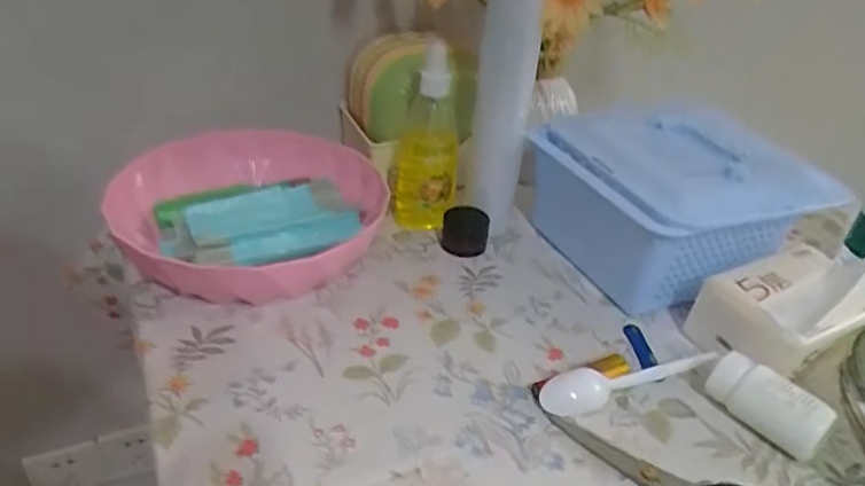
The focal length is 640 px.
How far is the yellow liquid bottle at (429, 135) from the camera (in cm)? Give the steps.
Opposite edges: (435, 40), (418, 229)
True size across the view ≈ 17.7 cm
Size in pixels = sqrt((435 - 418)^2 + (229 - 40)^2) = 190 px
Depth = focal length * true size / size in pixels = 640 * 17.7 / 190 = 59.6 cm
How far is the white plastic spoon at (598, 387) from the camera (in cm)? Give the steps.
Opposite edges: (540, 406), (718, 353)
True size across the view ≈ 14.0 cm
Size in pixels = sqrt((718 - 540)^2 + (406 - 353)^2) = 186 px
Depth = focal length * true size / size in pixels = 640 * 14.0 / 186 = 48.2 cm
